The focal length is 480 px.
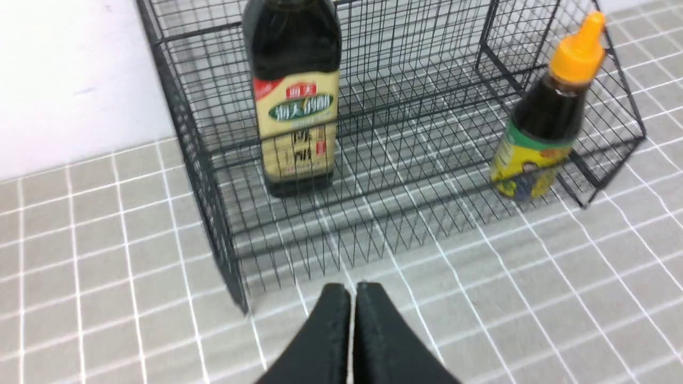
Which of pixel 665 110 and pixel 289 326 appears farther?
pixel 665 110

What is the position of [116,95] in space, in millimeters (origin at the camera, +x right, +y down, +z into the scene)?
(-231, -105, 493)

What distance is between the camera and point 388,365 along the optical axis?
0.078 meters

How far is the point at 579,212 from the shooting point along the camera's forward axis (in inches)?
19.15

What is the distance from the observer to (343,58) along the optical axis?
574 millimetres

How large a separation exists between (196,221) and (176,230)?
0.069ft

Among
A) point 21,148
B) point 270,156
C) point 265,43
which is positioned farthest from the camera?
point 21,148

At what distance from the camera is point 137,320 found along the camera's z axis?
17.10 inches

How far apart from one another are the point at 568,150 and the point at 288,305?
277 millimetres

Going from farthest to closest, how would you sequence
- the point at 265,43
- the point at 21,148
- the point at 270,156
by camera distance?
the point at 21,148 → the point at 270,156 → the point at 265,43

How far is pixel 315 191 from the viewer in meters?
0.486

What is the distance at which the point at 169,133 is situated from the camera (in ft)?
1.820

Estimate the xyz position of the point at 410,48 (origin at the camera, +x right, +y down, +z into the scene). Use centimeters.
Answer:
(8.2, -18.5, 59.7)

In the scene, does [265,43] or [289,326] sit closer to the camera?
[265,43]

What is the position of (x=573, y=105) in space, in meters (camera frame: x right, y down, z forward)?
(0.174, -0.070, 0.365)

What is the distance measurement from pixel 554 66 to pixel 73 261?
459 mm

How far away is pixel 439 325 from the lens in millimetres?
429

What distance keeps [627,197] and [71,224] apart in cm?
57.2

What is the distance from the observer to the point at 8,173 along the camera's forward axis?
1.708 feet

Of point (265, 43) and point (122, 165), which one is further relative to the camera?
point (122, 165)

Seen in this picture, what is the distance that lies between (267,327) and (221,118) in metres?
0.255

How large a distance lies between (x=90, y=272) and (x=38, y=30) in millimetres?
221

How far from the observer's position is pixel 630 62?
646 millimetres
